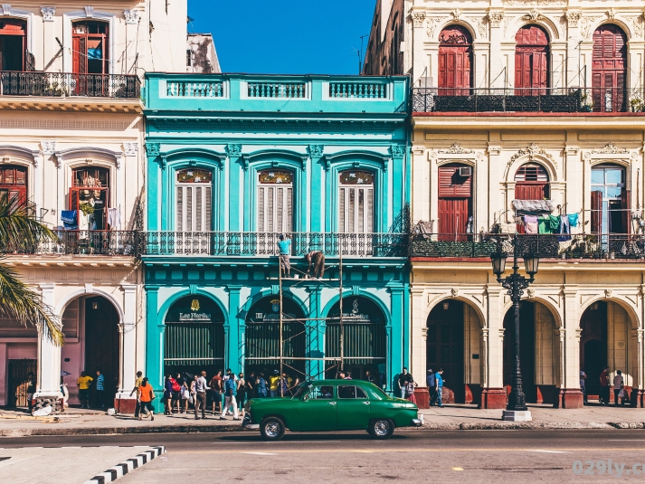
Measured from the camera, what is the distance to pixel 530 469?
51.1 feet

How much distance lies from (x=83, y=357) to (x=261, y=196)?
24.5 ft

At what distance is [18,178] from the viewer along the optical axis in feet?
89.6

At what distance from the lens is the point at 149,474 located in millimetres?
14944

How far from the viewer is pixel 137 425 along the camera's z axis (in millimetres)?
23817

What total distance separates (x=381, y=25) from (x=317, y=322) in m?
13.8

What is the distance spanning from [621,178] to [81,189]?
16173 mm

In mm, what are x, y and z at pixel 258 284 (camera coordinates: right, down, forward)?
(-1896, 1255, 27452)

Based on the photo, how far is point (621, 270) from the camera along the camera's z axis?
27.5 m

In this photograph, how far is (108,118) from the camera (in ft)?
89.2

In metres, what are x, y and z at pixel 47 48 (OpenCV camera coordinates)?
(-8.06, -5.67, 27.19)

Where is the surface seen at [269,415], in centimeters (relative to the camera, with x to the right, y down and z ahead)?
(-114, 372, 1994)

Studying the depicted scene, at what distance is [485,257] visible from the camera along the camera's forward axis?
27.4 metres

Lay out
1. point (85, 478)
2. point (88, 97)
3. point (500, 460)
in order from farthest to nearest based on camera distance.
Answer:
point (88, 97) > point (500, 460) > point (85, 478)

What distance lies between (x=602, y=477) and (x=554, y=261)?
13.0 m

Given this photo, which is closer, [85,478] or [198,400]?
[85,478]

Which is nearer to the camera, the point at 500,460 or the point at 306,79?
the point at 500,460

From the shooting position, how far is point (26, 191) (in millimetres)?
27140

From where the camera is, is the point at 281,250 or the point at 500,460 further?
the point at 281,250

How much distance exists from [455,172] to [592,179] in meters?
4.20

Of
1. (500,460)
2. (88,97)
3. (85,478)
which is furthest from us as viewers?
(88,97)

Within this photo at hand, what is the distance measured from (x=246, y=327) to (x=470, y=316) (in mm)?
7038

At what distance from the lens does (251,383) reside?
27185 mm
